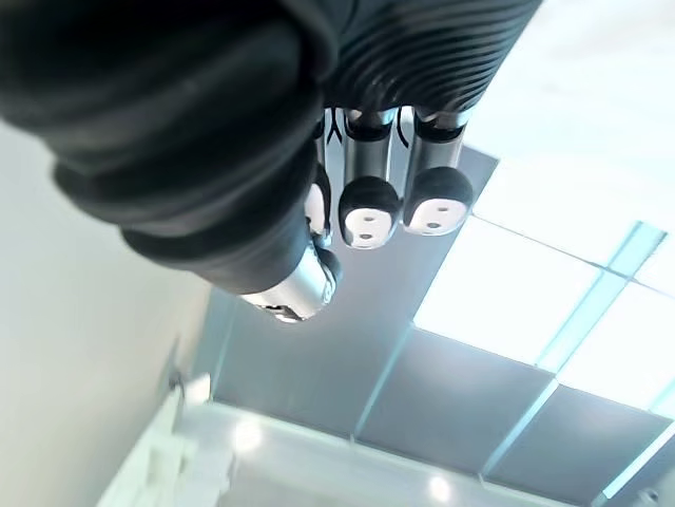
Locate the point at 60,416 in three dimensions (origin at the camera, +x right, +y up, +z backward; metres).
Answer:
(-0.818, -0.459, -0.961)

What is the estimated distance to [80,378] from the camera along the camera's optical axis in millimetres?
1007

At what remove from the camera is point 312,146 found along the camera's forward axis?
0.079 m

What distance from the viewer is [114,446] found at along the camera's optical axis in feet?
4.690

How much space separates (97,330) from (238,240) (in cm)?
120.2

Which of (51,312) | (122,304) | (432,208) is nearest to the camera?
(432,208)

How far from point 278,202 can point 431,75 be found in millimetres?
57

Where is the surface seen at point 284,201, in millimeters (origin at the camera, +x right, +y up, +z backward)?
(-11, 16, -76)

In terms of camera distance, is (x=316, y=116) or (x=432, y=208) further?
(x=432, y=208)

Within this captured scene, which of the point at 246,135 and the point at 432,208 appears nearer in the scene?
the point at 246,135

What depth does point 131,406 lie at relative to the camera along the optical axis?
148.5 centimetres

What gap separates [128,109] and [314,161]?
42 mm

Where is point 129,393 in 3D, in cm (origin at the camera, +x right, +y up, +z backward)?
(-89.2, -56.9, -142.1)

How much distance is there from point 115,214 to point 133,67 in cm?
2.7

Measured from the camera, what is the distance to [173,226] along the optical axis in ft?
0.215

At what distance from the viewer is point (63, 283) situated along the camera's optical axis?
2.664ft

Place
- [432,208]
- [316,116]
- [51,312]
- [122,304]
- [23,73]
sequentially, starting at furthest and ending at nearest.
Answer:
[122,304] → [51,312] → [432,208] → [316,116] → [23,73]

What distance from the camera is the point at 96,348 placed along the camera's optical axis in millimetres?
1041

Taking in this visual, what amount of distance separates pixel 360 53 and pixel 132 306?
135.5 cm

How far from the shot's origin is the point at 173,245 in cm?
7.2

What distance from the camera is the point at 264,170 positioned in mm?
64

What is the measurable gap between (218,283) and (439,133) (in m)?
0.097
